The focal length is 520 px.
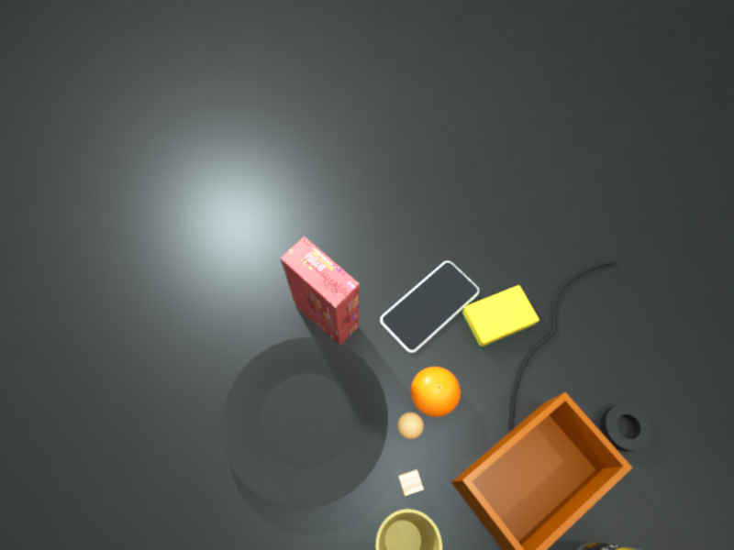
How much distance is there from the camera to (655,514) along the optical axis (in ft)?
2.21

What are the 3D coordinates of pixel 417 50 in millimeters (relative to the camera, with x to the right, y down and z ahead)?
(93, -419, 978)

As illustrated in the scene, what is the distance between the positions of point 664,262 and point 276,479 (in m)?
0.66

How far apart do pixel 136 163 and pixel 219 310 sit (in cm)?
30.5

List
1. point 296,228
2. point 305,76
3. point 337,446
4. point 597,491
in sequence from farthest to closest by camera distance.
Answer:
point 305,76
point 296,228
point 337,446
point 597,491

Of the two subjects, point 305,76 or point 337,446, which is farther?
point 305,76

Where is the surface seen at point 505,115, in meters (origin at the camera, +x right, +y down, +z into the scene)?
(0.243, -0.282, 0.922)

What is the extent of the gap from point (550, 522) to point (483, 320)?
26.6cm

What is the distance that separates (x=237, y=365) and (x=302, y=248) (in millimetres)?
220

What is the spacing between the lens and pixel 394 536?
65.3cm

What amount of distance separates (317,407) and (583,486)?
356mm

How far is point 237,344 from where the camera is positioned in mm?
750

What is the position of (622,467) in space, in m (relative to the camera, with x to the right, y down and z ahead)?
(0.302, 0.227, 0.619)

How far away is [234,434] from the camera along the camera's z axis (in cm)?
68.5

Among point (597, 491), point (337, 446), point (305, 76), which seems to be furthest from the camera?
point (305, 76)

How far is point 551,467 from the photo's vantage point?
690 millimetres

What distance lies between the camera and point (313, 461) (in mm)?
686

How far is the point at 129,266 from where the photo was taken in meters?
0.79

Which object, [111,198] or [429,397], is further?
[111,198]

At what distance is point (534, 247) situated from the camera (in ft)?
2.69

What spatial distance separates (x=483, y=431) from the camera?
0.71 metres

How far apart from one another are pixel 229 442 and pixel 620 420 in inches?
20.75

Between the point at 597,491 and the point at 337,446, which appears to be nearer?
the point at 597,491
